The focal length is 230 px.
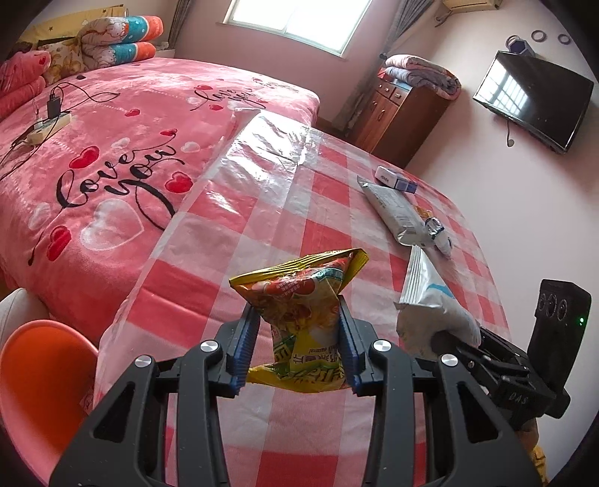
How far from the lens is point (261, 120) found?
375 millimetres

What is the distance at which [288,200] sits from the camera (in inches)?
10.14

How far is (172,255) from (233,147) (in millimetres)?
186

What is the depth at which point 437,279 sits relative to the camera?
0.509ft

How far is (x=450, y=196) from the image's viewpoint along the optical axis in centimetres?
104.2

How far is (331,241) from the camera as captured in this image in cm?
24.3

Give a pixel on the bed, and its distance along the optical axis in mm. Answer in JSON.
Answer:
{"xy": [112, 157], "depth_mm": 335}

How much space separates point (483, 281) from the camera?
1.150 feet

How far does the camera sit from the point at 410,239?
28.2cm

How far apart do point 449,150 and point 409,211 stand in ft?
4.03

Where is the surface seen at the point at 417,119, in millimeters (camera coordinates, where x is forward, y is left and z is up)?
(1279, -856, 881)

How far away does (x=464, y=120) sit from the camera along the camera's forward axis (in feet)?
3.21

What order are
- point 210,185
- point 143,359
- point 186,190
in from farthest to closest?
point 186,190 > point 210,185 > point 143,359

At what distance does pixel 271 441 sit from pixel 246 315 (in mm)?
95

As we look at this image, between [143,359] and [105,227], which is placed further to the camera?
[105,227]

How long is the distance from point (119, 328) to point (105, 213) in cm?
23.4

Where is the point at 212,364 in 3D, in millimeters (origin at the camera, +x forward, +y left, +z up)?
(70, 30, -43)

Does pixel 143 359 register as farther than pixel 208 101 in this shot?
No

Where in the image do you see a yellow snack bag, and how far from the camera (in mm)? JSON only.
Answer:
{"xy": [303, 318], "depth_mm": 102}
